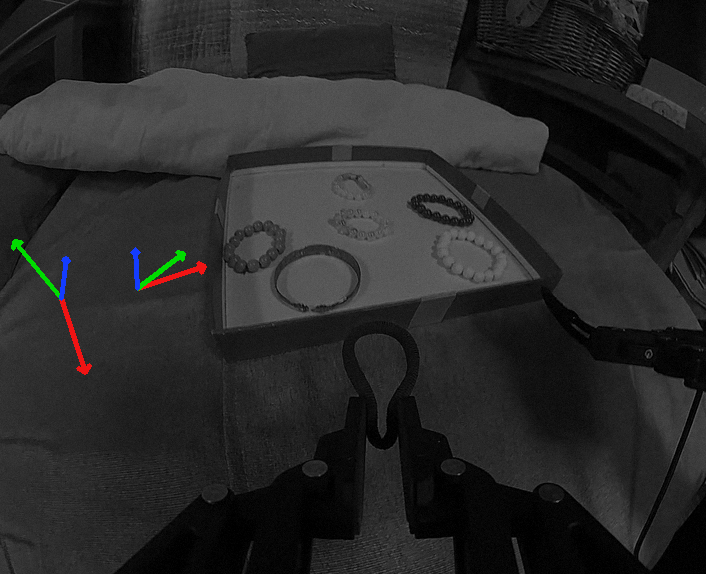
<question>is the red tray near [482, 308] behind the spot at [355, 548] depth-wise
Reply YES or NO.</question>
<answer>YES</answer>
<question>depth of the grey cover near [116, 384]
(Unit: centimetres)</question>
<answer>About 15.7 cm.</answer>
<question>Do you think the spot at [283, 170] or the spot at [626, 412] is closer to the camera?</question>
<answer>The spot at [626, 412], it seems.</answer>
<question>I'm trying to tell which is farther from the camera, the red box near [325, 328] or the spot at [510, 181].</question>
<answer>the spot at [510, 181]</answer>
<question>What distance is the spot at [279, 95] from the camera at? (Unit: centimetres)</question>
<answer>Close to 36.7 cm.</answer>
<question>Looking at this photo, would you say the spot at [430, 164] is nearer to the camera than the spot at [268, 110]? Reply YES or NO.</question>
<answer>NO</answer>
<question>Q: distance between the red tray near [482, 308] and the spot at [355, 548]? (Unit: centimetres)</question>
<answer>Just about 17.9 cm.</answer>
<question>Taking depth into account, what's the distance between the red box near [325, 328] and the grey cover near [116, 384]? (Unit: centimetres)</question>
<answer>They're about 14.3 cm apart.</answer>
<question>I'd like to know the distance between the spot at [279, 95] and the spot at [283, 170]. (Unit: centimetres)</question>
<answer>It's about 11.7 cm.</answer>
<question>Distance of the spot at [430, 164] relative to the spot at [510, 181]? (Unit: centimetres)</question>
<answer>Around 16.1 cm, point to point.</answer>
